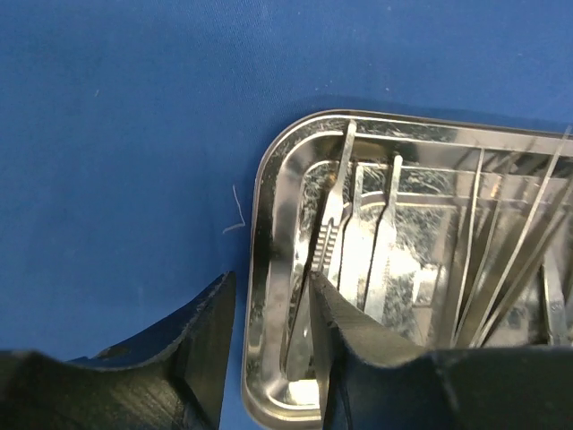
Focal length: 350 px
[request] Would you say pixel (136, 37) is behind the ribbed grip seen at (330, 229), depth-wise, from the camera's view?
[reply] No.
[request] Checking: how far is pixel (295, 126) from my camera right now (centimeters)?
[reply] 14.0 cm.
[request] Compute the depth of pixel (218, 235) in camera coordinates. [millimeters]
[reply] 154 mm.
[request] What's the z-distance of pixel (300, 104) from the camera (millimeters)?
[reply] 142 mm.
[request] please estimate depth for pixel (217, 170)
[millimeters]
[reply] 145 mm.
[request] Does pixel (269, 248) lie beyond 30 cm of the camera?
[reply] No.
